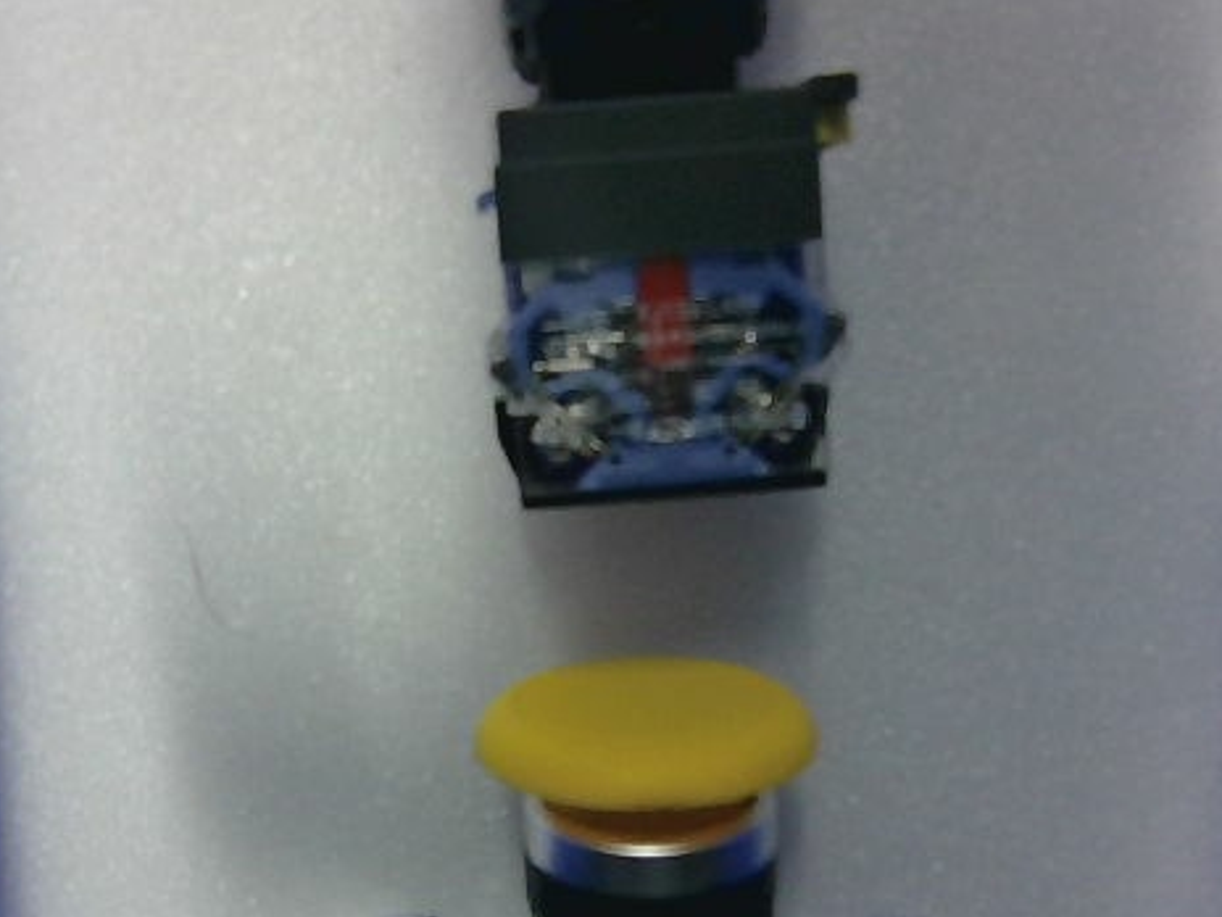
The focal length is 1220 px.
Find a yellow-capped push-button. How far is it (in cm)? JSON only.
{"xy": [617, 736], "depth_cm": 13.6}
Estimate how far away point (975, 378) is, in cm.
15.4
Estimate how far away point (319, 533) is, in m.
0.156
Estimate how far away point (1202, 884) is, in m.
0.165
